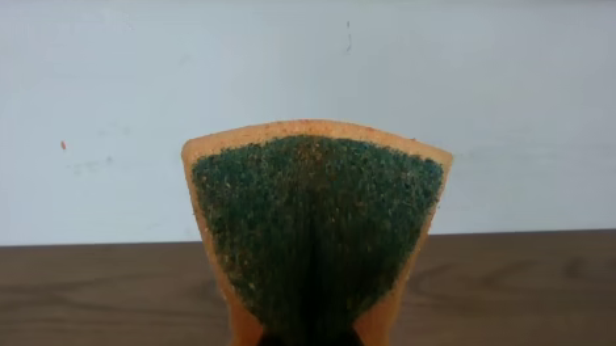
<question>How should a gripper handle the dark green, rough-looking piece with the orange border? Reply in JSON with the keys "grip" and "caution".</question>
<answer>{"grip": "Hold it gently but firmly by the orange edges", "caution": "It may be soft, so avoid squeezing it too hard"}</answer>
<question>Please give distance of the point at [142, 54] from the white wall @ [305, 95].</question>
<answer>roughly 193 mm</answer>
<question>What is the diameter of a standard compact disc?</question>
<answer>A standard compact disc is 12 centimetres in diameter.</answer>
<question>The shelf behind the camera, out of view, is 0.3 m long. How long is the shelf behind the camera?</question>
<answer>The shelf behind the camera is 0.3 m long.</answer>
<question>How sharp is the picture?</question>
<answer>The picture is somewhat soft and grainy, with little fine detail.</answer>
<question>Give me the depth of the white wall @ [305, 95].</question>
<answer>roughly 525 mm</answer>
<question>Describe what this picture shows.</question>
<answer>A fan-shaped piece with a rough dark green face and an orange border stands out in front of a pale, slightly marked white surface and a brown wood-like surface.</answer>
